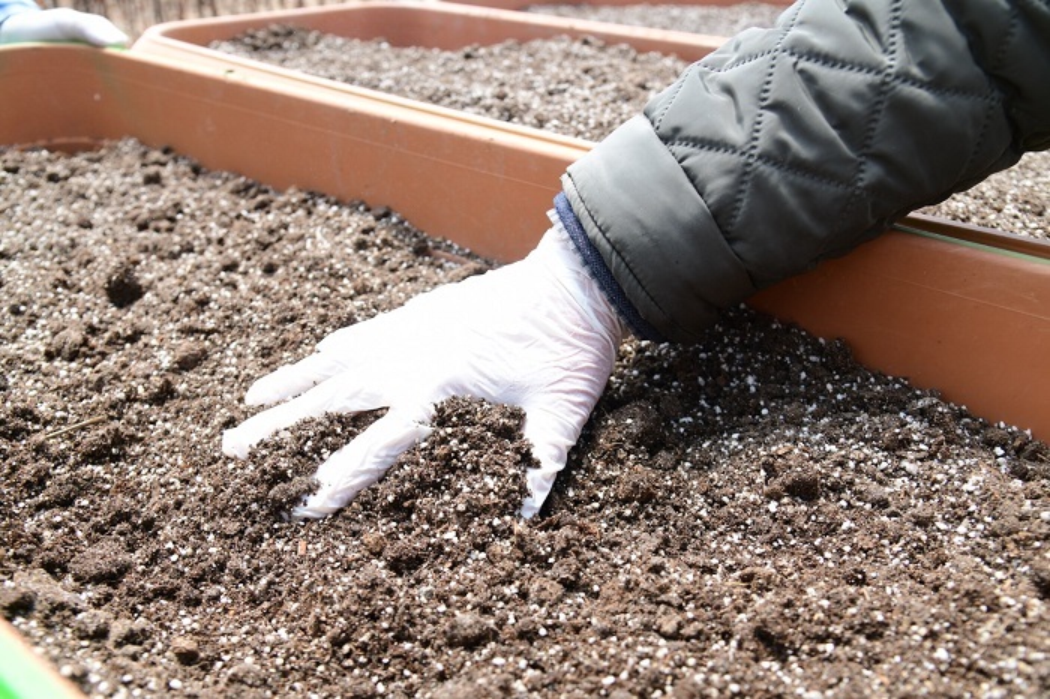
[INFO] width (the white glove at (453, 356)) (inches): 4.1
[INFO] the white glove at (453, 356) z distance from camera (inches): 19.5
